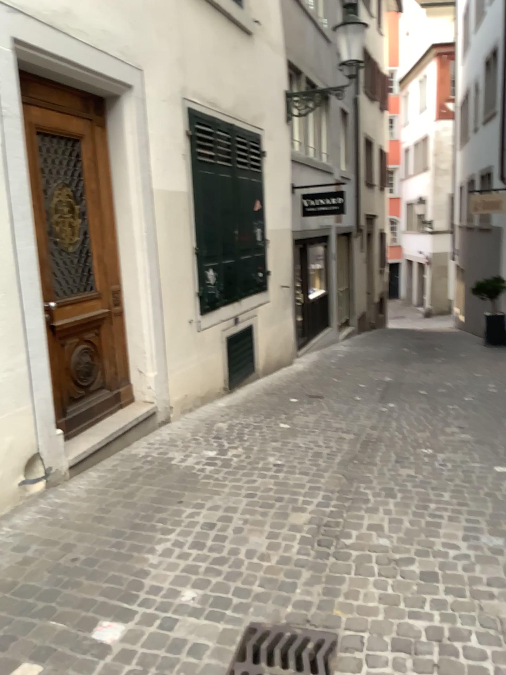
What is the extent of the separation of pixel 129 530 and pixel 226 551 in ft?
1.95

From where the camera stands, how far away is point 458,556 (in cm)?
268

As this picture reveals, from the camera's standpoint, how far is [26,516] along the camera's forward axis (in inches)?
127

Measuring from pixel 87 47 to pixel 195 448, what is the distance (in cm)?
302

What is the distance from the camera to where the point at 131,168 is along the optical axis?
461cm

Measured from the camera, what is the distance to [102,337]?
458 cm

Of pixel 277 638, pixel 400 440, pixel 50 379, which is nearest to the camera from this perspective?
pixel 277 638

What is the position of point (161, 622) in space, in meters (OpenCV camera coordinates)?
(-0.39, 1.20, 2.33)

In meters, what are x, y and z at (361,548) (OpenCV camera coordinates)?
(0.54, 1.08, 2.81)

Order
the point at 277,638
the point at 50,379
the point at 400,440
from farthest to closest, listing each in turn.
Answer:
the point at 400,440 → the point at 50,379 → the point at 277,638

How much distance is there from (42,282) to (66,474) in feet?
4.29

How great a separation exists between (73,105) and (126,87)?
487 mm

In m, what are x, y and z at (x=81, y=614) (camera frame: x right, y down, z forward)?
(-0.74, 1.19, 2.38)

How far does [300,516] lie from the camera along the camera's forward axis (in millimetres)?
3193

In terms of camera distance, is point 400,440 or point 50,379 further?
point 400,440

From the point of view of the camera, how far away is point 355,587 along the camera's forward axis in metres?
2.50

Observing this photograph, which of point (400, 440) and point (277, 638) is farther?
point (400, 440)

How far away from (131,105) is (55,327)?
1.95 m

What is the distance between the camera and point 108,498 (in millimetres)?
3465

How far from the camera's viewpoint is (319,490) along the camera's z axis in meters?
3.55

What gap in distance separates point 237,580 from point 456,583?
99 cm

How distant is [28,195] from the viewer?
11.0ft
